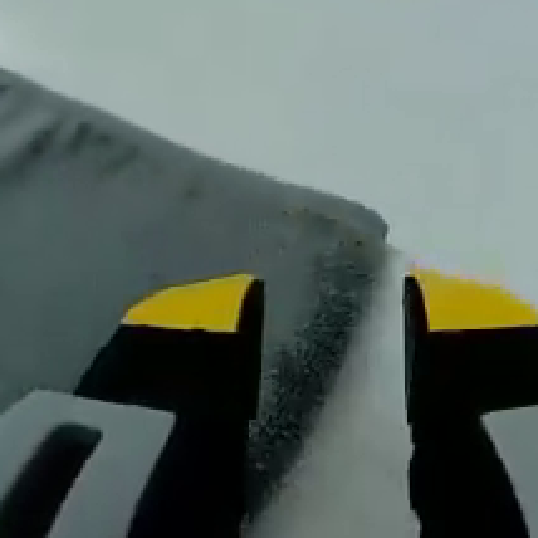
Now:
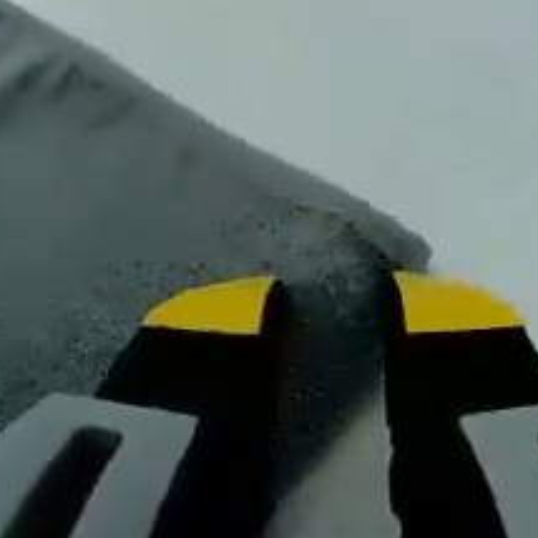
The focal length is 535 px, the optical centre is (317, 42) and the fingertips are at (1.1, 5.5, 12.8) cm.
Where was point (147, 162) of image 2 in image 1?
[154, 202]
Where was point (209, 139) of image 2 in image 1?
[211, 172]
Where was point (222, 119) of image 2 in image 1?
[220, 156]
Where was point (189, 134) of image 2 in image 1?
[191, 171]
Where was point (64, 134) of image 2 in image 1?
[75, 188]
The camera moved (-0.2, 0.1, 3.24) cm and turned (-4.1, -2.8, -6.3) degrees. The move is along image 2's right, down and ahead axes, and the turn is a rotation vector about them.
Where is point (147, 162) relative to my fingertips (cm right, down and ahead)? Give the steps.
Same point in image 1: (154, 202)
Lens distortion: too large to triangulate
Depth by eye ~ 17.6 cm
Right of the camera ~ -5.9 cm
Down from the camera ~ 4.2 cm
From the fingertips = (right, down, depth) - fingertips = (-5.9, 4.2, 17.6) - (1.1, 5.5, 12.8) = (-7.0, -1.3, 4.8) cm
Would the fingertips close on that exact spot? no
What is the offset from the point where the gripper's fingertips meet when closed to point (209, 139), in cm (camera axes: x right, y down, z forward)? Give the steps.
Same point in image 1: (211, 172)
Lens distortion: too large to triangulate
Depth by eye ~ 17.8 cm
Right of the camera = (x - centre x) * depth / focal length = (209 - 317) * 17.8 / 535 = -3.6 cm
Down from the camera = (y - centre y) * depth / focal length = (139 - 42) * 17.8 / 535 = 3.2 cm
From the fingertips = (right, down, depth) - fingertips = (-3.6, 3.2, 17.8) - (1.1, 5.5, 12.8) = (-4.7, -2.3, 5.0) cm
Would the fingertips close on that exact spot? no
